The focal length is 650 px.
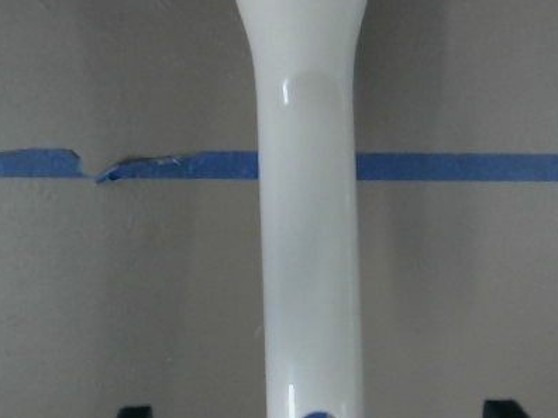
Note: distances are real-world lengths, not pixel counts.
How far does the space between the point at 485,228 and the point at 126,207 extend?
0.124 m

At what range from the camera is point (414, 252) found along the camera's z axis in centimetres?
23.2

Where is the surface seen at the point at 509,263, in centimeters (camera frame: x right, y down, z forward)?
(8.3, 2.0, 23.7)

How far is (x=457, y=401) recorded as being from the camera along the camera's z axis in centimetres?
25.8

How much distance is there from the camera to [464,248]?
0.764ft

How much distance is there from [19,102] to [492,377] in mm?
198

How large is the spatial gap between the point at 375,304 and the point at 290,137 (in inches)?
4.19

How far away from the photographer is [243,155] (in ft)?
0.702

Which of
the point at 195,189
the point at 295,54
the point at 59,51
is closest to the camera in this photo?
the point at 295,54

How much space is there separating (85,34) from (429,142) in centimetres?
11.4

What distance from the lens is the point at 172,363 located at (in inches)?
9.54

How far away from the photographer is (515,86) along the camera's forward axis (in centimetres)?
21.2

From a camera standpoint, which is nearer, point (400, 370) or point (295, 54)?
point (295, 54)

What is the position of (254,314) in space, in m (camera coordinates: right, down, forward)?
(-0.009, 0.038, 0.237)

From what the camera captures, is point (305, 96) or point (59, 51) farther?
point (59, 51)

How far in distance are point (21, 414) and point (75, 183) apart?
96mm

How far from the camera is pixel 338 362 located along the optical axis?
0.505 feet

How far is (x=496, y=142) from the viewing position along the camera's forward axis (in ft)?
0.718

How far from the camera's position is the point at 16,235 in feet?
0.716

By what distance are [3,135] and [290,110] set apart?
10.6cm

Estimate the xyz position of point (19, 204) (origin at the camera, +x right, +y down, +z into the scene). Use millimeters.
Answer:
(-86, -1, 214)

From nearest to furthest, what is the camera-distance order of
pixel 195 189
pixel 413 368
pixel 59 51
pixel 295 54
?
pixel 295 54
pixel 59 51
pixel 195 189
pixel 413 368

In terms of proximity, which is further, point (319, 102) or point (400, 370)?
point (400, 370)
